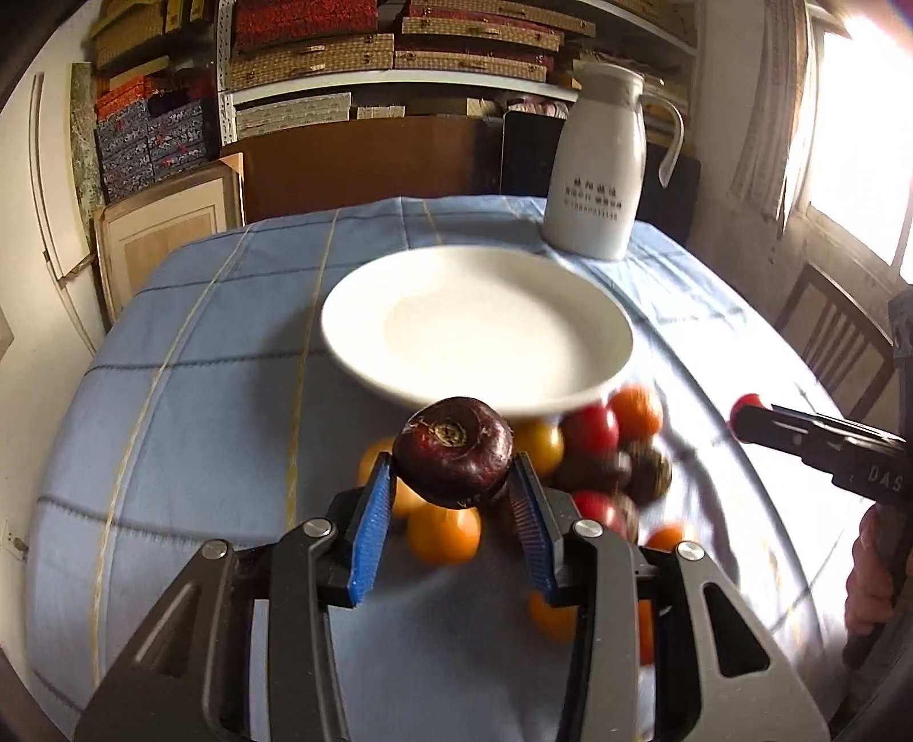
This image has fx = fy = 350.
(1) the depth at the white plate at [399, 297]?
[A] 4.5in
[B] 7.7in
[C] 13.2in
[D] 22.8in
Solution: [C]
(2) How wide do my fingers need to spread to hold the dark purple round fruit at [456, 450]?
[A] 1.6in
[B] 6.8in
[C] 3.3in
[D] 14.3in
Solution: [A]
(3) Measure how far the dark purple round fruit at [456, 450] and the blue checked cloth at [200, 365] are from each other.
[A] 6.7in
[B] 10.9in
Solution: [B]
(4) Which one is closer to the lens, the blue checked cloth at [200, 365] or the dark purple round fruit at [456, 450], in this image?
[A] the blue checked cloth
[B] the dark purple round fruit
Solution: [B]
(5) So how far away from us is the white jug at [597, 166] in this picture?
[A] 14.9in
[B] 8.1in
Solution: [A]
